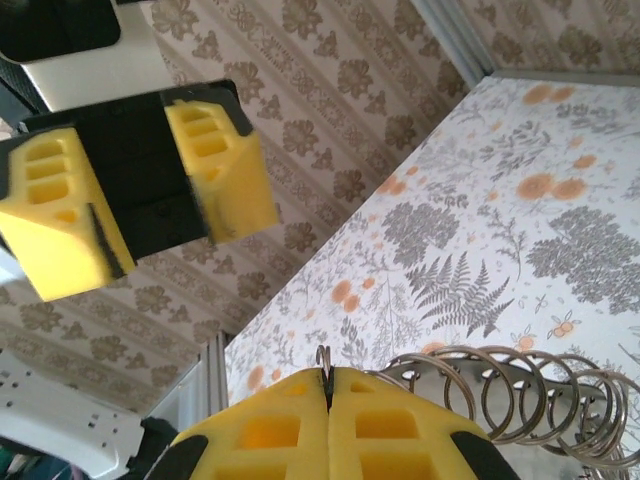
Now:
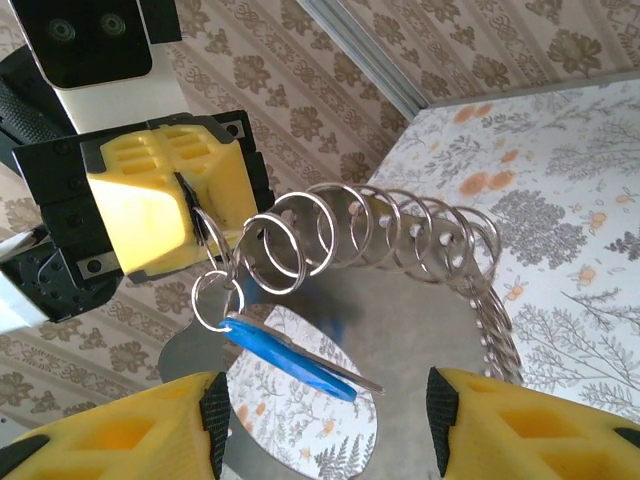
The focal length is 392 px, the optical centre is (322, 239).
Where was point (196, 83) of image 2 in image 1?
[239, 22]
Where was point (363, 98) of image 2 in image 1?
[422, 54]
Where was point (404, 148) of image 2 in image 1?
[460, 120]
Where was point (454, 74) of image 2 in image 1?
[534, 42]
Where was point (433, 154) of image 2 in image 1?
[492, 136]
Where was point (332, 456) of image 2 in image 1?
hidden
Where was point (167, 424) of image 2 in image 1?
on the gripper
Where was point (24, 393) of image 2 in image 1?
[55, 321]
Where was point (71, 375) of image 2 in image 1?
[98, 310]
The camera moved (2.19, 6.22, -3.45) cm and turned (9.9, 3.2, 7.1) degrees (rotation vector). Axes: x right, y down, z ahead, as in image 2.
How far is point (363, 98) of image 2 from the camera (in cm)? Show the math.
In image 1: (422, 54)
Lens distortion: small
Without the rotation = (422, 54) rotated by (-9.9, -3.2, -7.1) degrees = (376, 124)
Parallax in y = 124 - 98 = 26 px
Pixels from centre = 124 - 239 = -115 px
Depth = (focal length * move down - pixels from centre * move ahead) / parallax = (392 * 6.22 - (-115) * (-3.45)) / 26 = (2438.24 - 396.75) / 26 = 2041.49 / 26 = 78.5 cm
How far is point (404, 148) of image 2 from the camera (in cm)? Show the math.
In image 1: (460, 120)
Lens distortion: small
Without the rotation = (460, 120) rotated by (-9.9, -3.2, -7.1) degrees = (420, 178)
Parallax in y = 178 - 148 = 30 px
Pixels from centre = 178 - 239 = -61 px
Depth = (focal length * move down - pixels from centre * move ahead) / parallax = (392 * 6.22 - (-61) * (-3.45)) / 30 = (2438.24 - 210.45) / 30 = 2227.79 / 30 = 74.3 cm
